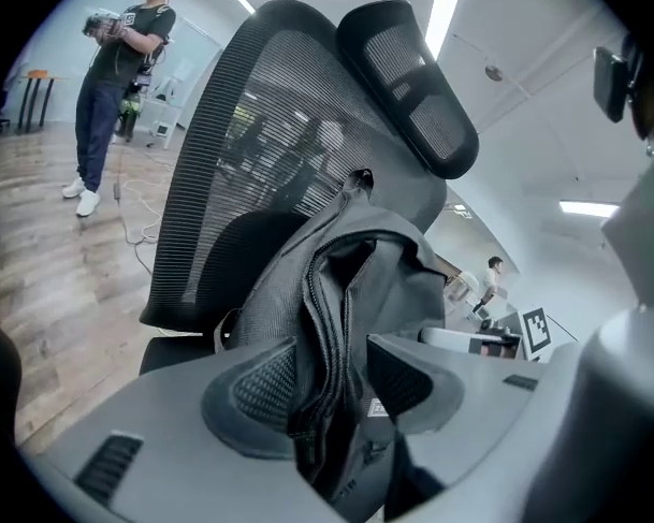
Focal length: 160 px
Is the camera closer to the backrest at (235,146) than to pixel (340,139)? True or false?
True.
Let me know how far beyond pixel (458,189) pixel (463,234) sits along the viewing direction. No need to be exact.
~134 centimeters.
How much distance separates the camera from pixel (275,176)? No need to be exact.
~18 centimeters.
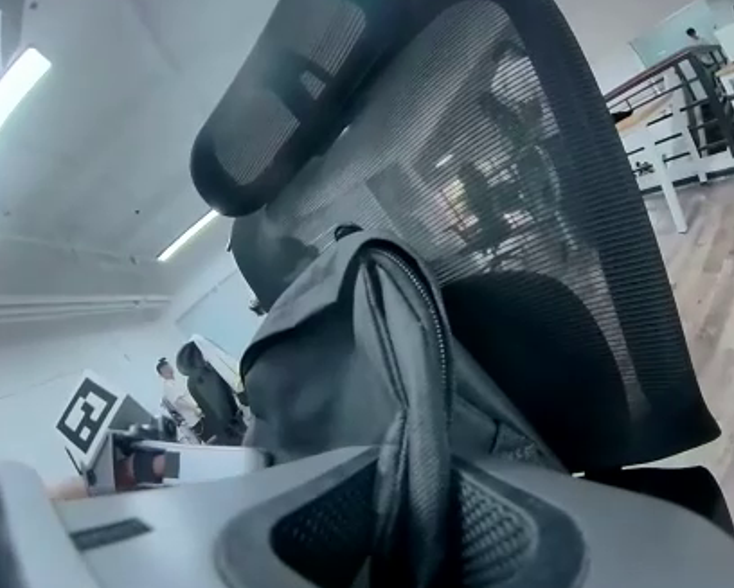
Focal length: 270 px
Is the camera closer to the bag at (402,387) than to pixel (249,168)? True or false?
True.
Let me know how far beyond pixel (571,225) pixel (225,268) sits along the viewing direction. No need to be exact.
~411 centimeters.
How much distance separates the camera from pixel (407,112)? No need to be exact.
~23 centimeters.
